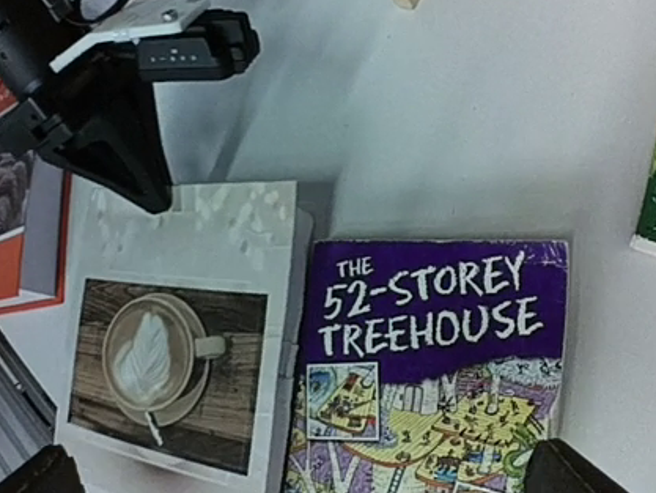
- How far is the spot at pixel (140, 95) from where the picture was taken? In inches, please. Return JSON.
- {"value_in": 10.7}
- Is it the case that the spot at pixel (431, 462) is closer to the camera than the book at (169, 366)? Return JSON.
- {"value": true}
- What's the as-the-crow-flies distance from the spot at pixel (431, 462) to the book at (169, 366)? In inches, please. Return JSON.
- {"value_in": 5.9}
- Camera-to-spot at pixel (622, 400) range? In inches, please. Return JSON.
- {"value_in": 8.9}
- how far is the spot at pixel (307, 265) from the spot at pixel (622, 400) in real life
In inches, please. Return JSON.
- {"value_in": 6.9}
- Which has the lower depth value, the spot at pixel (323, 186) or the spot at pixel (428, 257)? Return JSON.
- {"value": "spot at pixel (428, 257)"}
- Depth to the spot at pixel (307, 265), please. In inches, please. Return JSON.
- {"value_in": 11.3}
